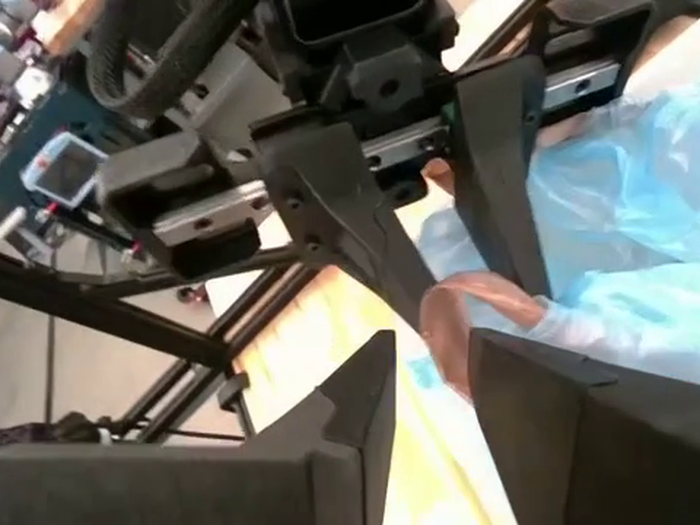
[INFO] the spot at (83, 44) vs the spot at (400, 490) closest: The spot at (400, 490)
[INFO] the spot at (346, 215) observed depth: 0.136 m
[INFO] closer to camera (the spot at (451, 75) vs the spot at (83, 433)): The spot at (451, 75)
